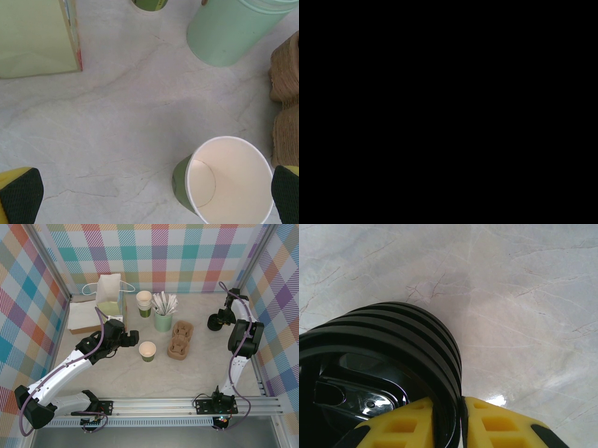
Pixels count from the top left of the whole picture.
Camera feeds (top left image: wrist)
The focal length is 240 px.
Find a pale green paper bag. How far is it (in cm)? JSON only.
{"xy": [19, 9], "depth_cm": 20.9}
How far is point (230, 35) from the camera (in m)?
0.323
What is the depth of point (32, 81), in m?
0.328
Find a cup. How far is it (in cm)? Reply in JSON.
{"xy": [237, 186], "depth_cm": 27.7}
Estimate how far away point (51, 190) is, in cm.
28.5
